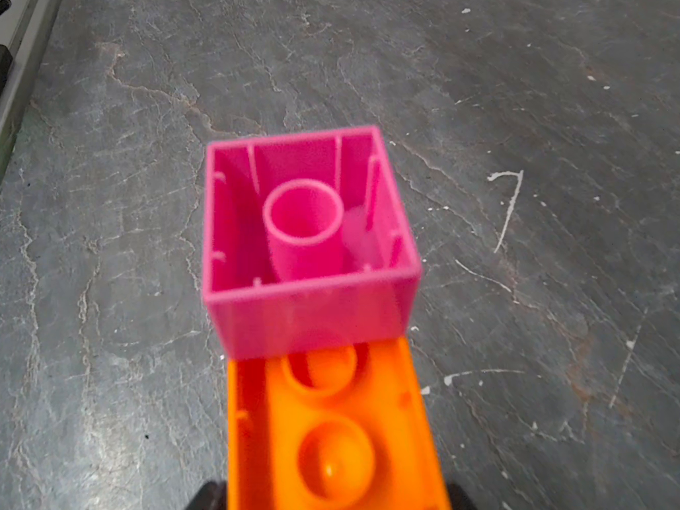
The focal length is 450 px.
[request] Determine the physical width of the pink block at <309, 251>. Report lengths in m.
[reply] Probably around 0.032 meters.
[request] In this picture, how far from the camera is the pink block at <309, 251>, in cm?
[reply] The depth is 7.4 centimeters.
